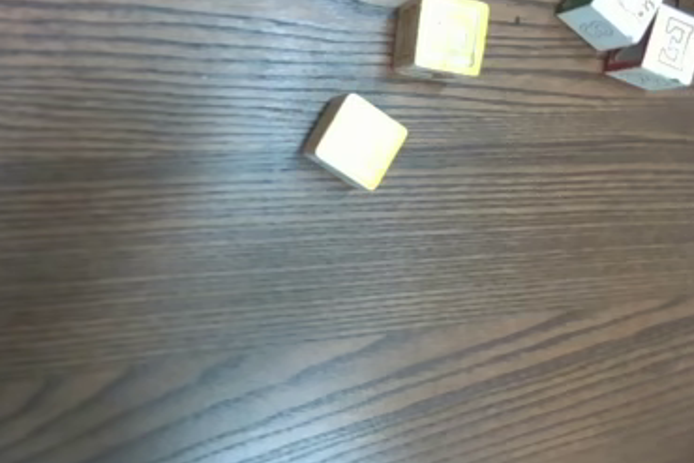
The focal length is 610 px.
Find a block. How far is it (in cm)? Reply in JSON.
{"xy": [355, 143], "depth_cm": 24.6}
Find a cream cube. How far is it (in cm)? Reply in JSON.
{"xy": [655, 64], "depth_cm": 28.1}
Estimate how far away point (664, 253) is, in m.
0.34
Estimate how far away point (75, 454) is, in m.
0.27
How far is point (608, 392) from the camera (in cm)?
35.6
